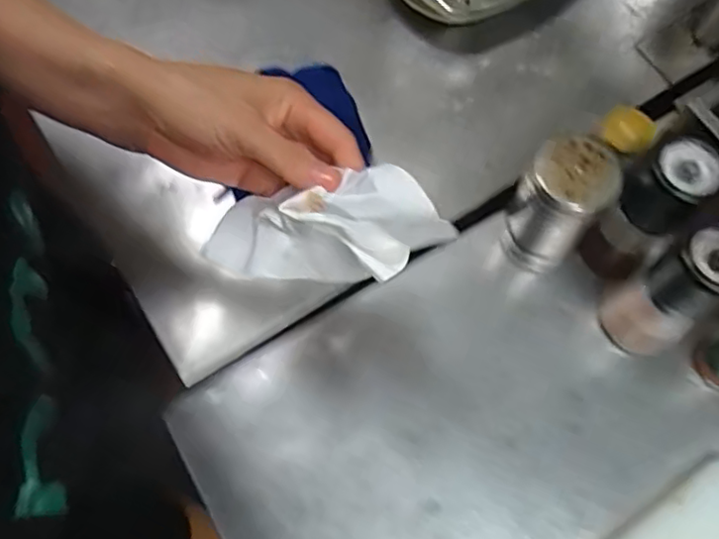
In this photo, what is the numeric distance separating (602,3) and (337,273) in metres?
0.43

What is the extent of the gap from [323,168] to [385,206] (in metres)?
0.04

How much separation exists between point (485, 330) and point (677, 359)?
0.497 feet

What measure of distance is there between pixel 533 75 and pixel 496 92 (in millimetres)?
40

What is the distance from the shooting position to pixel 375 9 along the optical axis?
1.958 ft

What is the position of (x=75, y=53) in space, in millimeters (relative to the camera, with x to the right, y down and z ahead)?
(-146, -111, 331)

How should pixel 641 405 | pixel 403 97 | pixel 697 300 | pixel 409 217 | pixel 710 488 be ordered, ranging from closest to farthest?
pixel 409 217, pixel 697 300, pixel 710 488, pixel 641 405, pixel 403 97

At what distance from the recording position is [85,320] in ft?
1.54

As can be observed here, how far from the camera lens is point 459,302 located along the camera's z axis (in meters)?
0.52

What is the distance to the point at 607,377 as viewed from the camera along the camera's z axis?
50.5cm

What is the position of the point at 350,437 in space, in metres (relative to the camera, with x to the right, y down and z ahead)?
(-0.007, 0.126, 0.481)

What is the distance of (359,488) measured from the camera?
46.8cm

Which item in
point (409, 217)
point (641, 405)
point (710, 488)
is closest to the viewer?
point (409, 217)

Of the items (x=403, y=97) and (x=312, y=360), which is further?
(x=403, y=97)

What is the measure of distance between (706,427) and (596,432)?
0.09 metres

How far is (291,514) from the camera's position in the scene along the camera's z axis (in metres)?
0.46

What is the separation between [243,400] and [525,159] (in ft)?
0.97

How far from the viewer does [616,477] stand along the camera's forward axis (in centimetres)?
46.9

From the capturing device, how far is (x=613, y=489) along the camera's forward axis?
1.522 ft

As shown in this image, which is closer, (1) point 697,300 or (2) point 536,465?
(1) point 697,300

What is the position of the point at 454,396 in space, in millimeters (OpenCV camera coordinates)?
(72, 97, 491)

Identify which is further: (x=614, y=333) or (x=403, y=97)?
(x=403, y=97)

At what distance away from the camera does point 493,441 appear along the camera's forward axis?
47.8 cm
